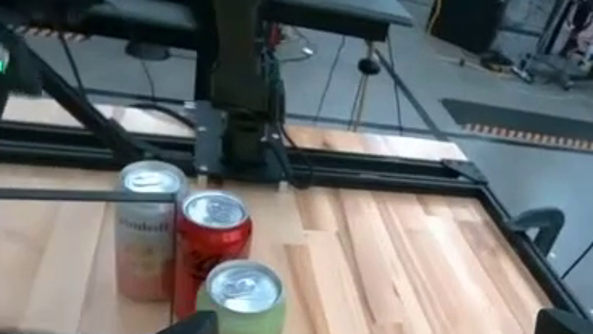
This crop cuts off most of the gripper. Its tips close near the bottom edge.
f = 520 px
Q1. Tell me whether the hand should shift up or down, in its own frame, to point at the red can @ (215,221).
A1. down

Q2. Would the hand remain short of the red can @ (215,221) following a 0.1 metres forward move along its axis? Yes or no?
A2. yes

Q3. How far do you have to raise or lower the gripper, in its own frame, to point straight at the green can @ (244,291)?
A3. down by 0.107 metres

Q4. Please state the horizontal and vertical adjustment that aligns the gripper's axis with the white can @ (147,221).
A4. left by 0.170 metres and down by 0.085 metres

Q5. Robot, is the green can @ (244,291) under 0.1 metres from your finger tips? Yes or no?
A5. no

